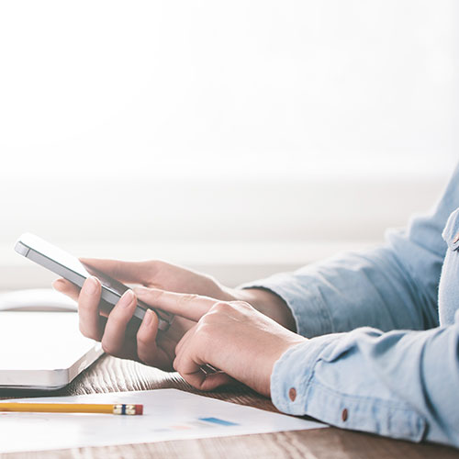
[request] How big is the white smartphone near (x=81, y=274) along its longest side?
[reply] 0.118 m
